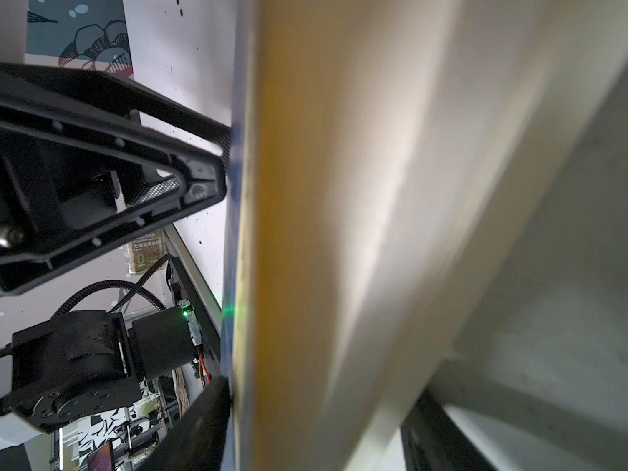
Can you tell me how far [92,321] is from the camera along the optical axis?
0.963 ft

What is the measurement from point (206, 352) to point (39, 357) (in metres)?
0.14

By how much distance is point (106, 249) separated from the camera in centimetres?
10.4

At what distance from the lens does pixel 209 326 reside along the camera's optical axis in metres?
0.29

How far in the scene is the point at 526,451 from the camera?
66 mm

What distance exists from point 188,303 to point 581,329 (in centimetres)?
34.2

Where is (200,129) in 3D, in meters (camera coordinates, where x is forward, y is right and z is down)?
(0.145, -0.058, -0.051)

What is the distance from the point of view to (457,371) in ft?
0.25

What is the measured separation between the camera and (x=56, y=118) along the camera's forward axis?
3.37 inches

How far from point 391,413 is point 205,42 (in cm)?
19.2

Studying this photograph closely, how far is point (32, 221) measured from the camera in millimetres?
97

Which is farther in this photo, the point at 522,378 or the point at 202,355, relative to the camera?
the point at 202,355

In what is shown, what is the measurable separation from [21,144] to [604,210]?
15.1 cm

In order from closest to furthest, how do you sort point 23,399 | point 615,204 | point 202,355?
point 615,204 < point 23,399 < point 202,355

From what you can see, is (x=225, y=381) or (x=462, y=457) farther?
(x=225, y=381)

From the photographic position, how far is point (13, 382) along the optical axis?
239 millimetres

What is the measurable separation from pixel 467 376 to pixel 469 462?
1.8 centimetres

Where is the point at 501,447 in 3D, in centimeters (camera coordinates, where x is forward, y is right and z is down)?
(7.1, 4.7, 4.9)

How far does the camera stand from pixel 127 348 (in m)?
0.29

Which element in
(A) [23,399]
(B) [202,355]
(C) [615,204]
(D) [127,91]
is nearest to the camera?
(C) [615,204]

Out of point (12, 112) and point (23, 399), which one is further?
point (23, 399)

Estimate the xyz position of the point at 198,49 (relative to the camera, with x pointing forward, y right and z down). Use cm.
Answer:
(17.0, -7.1, -10.7)

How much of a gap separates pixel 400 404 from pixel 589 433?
0.05 meters
